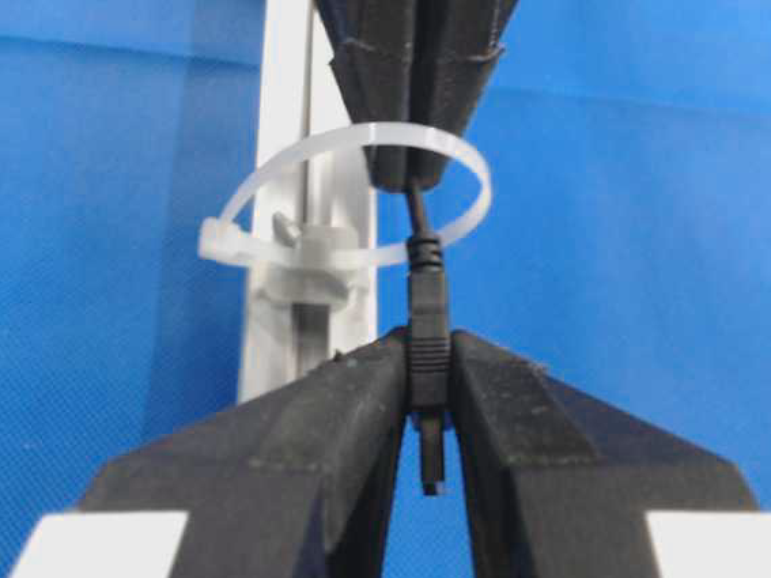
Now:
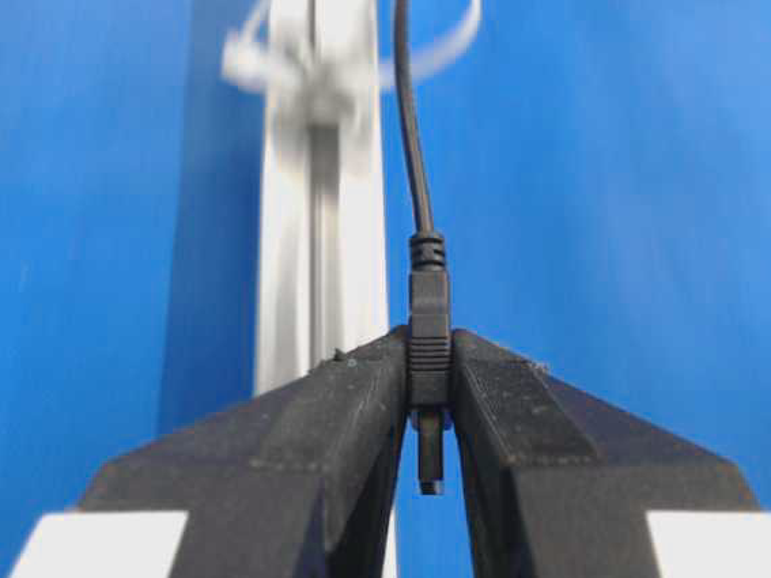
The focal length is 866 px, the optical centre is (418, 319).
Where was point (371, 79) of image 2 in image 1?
[368, 265]
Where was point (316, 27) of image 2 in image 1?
[308, 189]
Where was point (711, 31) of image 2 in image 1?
[740, 174]
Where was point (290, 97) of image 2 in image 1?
[276, 283]
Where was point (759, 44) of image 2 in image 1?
out of view
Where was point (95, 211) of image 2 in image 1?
[55, 404]
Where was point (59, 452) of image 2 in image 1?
out of view
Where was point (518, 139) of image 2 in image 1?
[530, 306]
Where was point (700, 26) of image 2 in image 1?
[728, 167]
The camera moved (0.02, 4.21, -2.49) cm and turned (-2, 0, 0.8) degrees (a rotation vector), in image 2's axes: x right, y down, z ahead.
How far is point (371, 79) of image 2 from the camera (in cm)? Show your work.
In image 1: (368, 265)
Lens distortion: small
With the camera's turn undone = (368, 265) rotated by (2, 0, -0.8) degrees = (367, 235)
Parallax in y = 235 − 79 = 156 px
Pixels from centre = 235 − 319 = -84 px
Depth = (focal length × move down − pixels from centre × move ahead) ÷ parallax = (866 × 4.21 − (-84) × (-2.49)) ÷ 156 = (3645.86 − 209.16) ÷ 156 = 3436.7 ÷ 156 = 22.0 cm
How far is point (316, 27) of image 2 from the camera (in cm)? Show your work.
In image 1: (308, 189)
Lens distortion: small
With the camera's turn undone = (308, 189) rotated by (2, 0, -0.8) degrees = (305, 159)
Parallax in y = 159 − 27 = 132 px
Pixels from centre = 159 − 319 = -160 px
Depth = (focal length × move down − pixels from centre × move ahead) ÷ parallax = (866 × 4.21 − (-160) × (-2.49)) ÷ 132 = (3645.86 − 398.4) ÷ 132 = 3247.46 ÷ 132 = 24.6 cm
